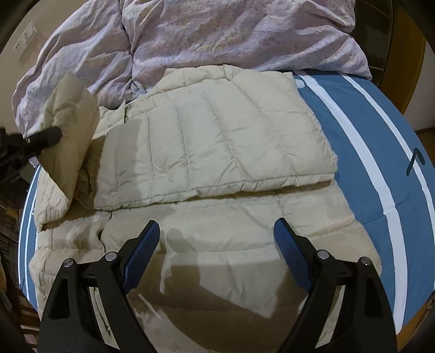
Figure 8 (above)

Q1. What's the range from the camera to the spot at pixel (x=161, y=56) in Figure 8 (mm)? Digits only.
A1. 267

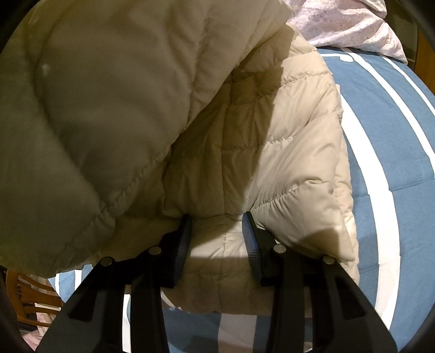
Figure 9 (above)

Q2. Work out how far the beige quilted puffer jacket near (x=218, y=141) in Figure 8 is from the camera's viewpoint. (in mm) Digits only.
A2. 163

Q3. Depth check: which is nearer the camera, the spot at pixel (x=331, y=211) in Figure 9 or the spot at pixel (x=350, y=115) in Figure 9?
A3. spot at pixel (x=331, y=211) in Figure 9

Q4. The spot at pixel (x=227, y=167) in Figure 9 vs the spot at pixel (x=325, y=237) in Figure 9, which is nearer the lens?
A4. spot at pixel (x=325, y=237) in Figure 9

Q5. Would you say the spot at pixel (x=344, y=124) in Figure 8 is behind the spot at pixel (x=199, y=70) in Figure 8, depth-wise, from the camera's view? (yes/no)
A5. No.

